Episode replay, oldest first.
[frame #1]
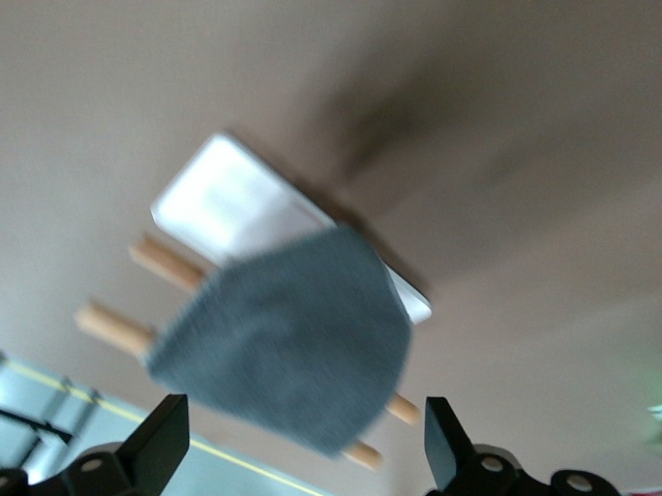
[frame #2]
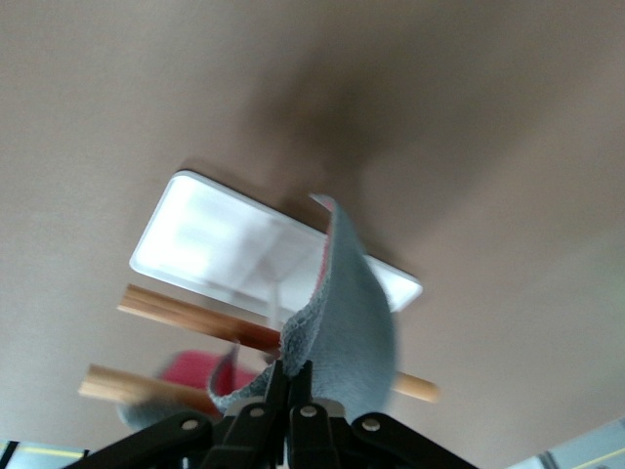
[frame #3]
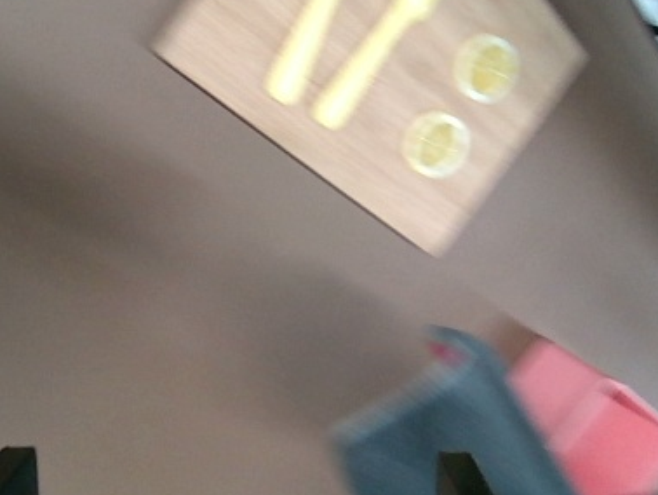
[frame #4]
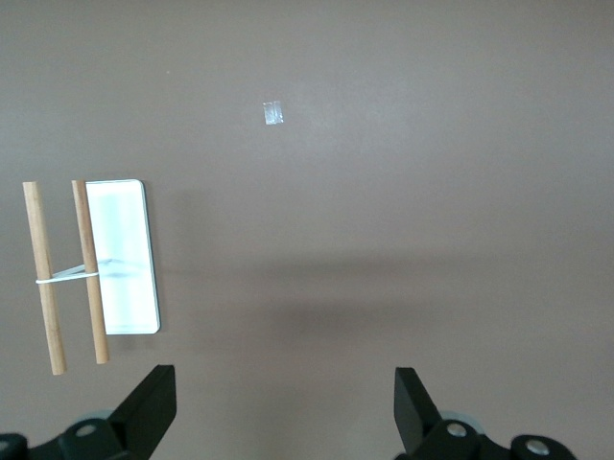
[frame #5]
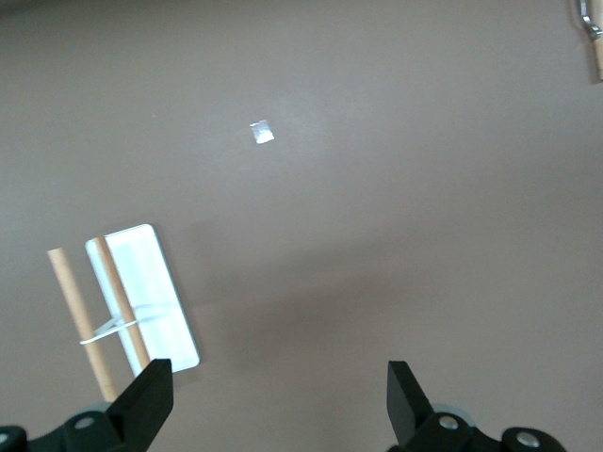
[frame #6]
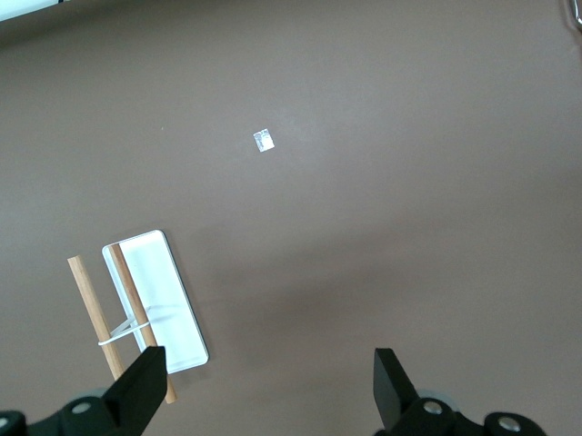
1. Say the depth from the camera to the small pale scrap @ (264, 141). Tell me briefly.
Roughly 55.6 centimetres from the viewpoint.
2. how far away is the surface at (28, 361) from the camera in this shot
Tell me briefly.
Depth: 61.0 centimetres.
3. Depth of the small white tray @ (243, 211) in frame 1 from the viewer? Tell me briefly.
Maybe 31.8 centimetres.
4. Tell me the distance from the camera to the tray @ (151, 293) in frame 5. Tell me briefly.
Estimated at 57.2 centimetres.
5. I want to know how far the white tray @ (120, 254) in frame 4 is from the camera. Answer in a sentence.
The depth is 57.1 centimetres.
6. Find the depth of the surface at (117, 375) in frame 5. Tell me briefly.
About 59.2 centimetres from the camera.
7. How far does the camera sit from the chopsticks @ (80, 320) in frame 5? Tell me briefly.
Approximately 44.0 centimetres.
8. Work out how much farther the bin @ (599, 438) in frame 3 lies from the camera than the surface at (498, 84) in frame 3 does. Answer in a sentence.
I'd say 34.9 centimetres.
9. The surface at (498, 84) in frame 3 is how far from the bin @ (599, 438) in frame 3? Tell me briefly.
Roughly 58.1 centimetres in a straight line.
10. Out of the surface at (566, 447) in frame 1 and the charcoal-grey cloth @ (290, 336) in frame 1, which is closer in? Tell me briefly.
Closer: the charcoal-grey cloth @ (290, 336) in frame 1
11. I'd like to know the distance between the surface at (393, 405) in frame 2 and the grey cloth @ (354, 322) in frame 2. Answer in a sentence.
That's roughly 38.9 centimetres.
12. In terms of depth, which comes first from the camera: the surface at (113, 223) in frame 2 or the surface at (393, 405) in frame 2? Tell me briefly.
Looks like the surface at (113, 223) in frame 2.
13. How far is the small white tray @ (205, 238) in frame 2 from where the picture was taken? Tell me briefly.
Looks like 30.0 centimetres.
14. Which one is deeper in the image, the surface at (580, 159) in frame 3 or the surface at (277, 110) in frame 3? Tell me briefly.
The surface at (580, 159) in frame 3, I'd say.
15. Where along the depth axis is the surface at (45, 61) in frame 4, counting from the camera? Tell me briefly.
54.2 centimetres, roughly.
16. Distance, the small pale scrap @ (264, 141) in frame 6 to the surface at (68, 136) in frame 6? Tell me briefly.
Close to 31.7 centimetres.
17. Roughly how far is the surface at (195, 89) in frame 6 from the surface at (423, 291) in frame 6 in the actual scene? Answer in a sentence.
I'd say 48.8 centimetres.
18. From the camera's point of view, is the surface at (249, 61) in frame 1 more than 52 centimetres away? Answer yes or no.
no
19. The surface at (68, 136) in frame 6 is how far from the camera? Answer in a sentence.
It's 56.4 centimetres away.
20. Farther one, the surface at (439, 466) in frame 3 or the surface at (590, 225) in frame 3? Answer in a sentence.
My answer is the surface at (590, 225) in frame 3.
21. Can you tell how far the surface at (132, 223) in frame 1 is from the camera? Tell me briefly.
Approximately 34.4 centimetres.
